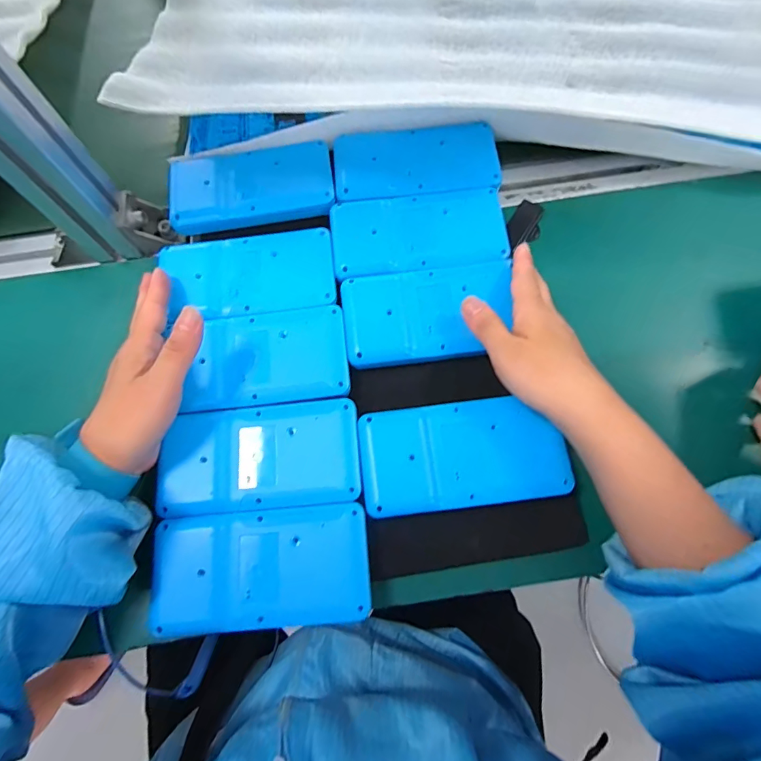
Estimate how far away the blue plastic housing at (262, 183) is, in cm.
37.3
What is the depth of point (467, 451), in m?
0.29
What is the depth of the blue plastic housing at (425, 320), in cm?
32.8
